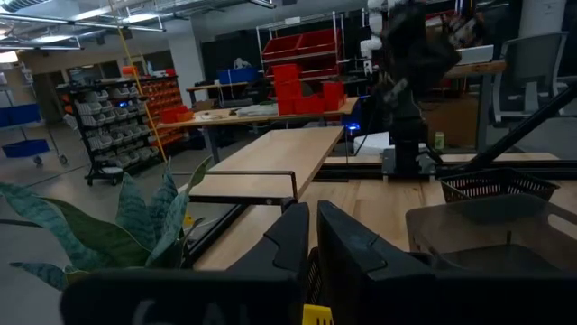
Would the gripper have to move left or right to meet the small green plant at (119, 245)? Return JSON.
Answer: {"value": "left"}
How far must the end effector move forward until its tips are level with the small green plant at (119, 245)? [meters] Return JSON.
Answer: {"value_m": 0.117}
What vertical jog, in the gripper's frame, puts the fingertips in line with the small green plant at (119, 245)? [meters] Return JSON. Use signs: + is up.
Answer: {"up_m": -0.097}
